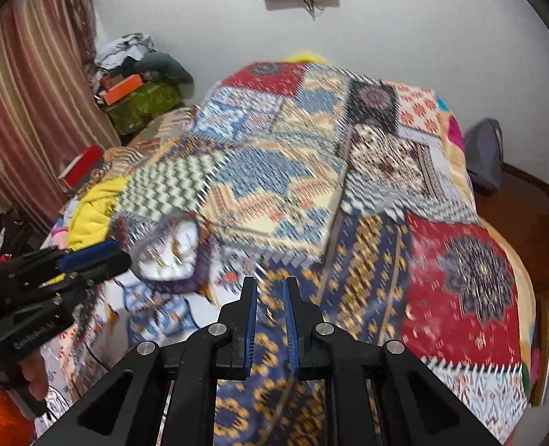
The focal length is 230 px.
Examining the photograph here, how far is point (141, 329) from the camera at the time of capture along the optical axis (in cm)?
20.5

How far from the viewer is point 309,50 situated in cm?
106.7

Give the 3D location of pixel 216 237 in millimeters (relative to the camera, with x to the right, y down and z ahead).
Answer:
(-70, 18, 273)

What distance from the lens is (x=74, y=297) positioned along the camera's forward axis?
9.7cm

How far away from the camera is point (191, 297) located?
23.2 centimetres

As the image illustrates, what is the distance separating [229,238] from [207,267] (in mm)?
43

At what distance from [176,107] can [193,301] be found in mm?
1825

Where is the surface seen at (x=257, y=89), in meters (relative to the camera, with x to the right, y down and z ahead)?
(-0.045, -0.390, 0.590)

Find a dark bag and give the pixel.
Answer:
[486,157]

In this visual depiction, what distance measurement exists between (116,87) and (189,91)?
61.4 centimetres

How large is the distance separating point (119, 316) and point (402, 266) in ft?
1.053

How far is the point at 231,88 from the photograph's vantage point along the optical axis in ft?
1.936

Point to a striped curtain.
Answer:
[24,94]

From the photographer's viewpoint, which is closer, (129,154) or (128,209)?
(128,209)

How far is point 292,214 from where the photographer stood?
0.263 m

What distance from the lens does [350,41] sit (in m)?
0.940

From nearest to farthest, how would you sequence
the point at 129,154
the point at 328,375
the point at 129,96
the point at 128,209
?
the point at 328,375, the point at 128,209, the point at 129,154, the point at 129,96

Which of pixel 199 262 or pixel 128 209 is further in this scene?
pixel 128 209

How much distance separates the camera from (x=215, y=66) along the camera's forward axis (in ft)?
4.269

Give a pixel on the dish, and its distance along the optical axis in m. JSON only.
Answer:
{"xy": [169, 254], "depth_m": 0.246}
